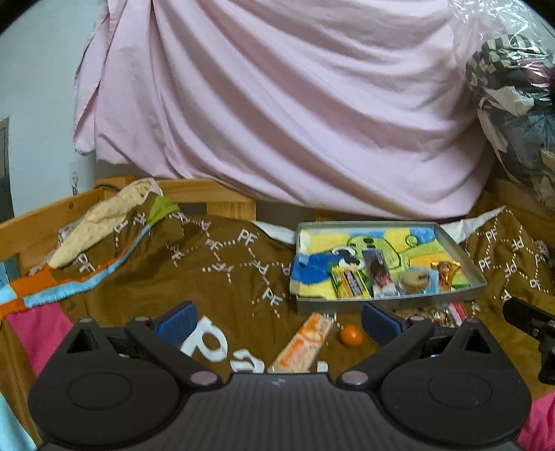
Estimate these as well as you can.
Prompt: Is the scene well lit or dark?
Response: The scene is well lit, with most things clearly visible.

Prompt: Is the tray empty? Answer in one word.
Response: No

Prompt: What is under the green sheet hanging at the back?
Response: The sheet hanging at the back is pale pink, not green, and what is under it can't be seen.

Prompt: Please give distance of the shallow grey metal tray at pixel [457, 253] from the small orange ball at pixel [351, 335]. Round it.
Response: The distance is about 34 cm.

